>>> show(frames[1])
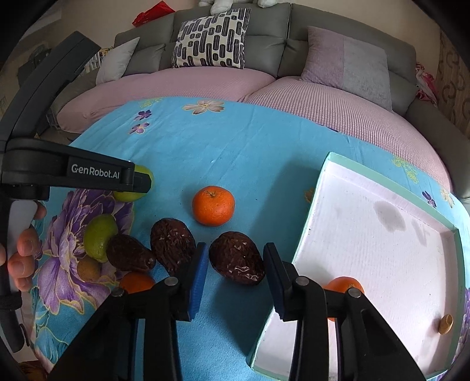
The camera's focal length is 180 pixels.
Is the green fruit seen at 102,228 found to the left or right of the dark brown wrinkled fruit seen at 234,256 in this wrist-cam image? left
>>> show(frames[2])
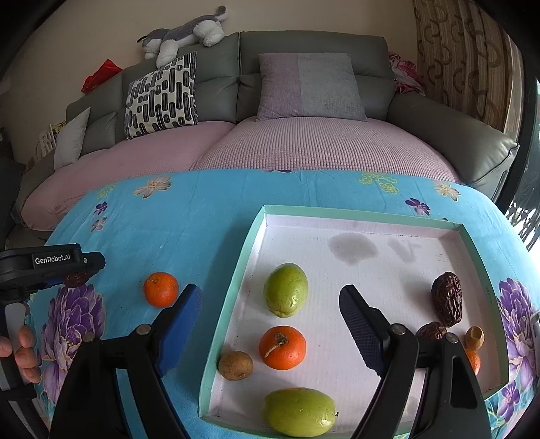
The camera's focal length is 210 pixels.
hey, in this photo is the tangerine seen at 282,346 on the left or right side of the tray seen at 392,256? left
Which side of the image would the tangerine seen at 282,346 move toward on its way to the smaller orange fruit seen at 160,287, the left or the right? left
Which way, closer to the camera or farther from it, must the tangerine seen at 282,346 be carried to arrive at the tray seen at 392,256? farther
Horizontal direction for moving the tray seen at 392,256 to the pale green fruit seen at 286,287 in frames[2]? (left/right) left
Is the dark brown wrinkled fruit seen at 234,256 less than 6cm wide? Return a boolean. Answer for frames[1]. true
